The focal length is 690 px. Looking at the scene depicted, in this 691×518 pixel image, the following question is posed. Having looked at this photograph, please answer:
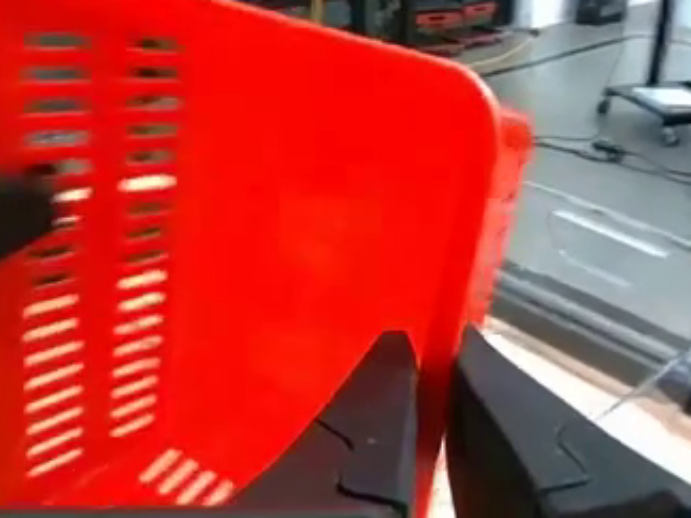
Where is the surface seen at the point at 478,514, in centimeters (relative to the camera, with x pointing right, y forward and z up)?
(1.5, 7.7, -2.9)

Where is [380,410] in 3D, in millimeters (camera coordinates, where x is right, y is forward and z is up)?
(4, 77, -17)

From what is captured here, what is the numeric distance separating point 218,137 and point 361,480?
13.3cm

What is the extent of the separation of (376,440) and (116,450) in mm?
157

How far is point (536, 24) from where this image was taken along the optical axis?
17.714 feet

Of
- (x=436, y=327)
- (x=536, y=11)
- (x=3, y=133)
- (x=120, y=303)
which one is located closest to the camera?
(x=436, y=327)

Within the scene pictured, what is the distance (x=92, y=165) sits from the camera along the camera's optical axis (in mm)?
176

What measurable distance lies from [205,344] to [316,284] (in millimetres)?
46

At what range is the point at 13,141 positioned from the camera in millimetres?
159

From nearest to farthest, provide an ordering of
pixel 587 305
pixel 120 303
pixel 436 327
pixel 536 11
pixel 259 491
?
pixel 259 491, pixel 436 327, pixel 120 303, pixel 587 305, pixel 536 11

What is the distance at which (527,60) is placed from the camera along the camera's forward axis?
4894mm

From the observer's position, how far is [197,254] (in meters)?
0.198

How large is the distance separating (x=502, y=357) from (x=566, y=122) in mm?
3894

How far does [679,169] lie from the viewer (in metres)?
3.153

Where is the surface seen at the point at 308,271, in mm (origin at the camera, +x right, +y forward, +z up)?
(-10, 182, -3)

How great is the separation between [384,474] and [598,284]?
1.371 ft

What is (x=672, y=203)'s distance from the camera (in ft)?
9.387

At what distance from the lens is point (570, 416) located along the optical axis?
7.5 centimetres

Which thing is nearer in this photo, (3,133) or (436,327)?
(436,327)

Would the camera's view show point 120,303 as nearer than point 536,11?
Yes

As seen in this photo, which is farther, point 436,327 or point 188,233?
point 188,233

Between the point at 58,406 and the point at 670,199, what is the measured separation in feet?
10.175

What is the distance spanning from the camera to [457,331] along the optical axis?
0.310ft
